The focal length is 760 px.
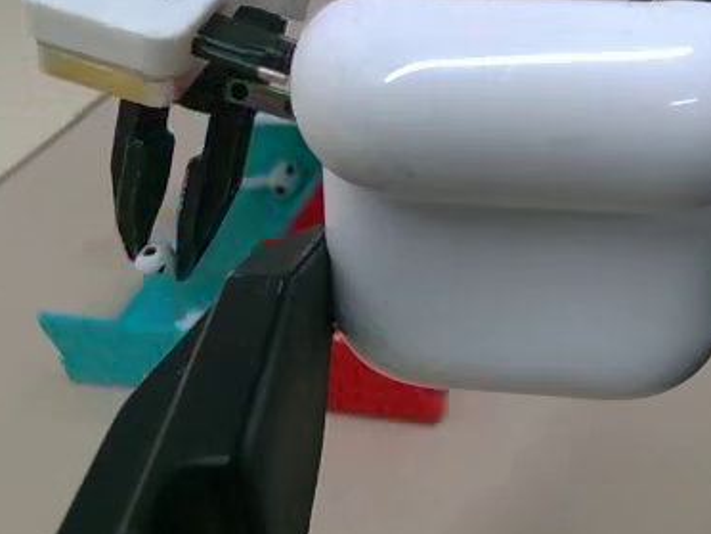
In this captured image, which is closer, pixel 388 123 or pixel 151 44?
pixel 388 123

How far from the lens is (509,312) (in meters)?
0.087

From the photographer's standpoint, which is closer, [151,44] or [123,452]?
[123,452]

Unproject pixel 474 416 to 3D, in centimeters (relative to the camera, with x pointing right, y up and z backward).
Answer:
(3.7, -4.5, -23.0)

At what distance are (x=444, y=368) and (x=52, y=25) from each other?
15.7 cm

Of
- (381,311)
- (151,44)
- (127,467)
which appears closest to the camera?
(127,467)

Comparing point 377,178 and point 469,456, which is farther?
point 469,456

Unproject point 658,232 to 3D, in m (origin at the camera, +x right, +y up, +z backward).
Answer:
(0.033, 0.004, -0.079)

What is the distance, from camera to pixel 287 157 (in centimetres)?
33.0

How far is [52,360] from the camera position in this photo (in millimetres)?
280

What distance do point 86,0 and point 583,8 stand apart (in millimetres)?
162

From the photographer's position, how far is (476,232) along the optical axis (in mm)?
84

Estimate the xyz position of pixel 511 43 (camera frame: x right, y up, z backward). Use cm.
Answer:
(1.5, 2.2, -7.1)

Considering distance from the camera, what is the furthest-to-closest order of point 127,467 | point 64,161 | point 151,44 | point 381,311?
point 64,161 → point 151,44 → point 381,311 → point 127,467

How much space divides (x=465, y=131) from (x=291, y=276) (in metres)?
0.026

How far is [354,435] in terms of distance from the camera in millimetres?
233

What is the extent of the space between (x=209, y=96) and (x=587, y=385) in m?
0.191

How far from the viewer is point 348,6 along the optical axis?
0.077 m

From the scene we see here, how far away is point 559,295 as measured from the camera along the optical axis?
0.278ft

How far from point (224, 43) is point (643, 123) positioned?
0.534 feet

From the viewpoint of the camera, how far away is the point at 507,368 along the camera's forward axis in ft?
0.296

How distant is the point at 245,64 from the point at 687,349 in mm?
159

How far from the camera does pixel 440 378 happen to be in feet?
0.308
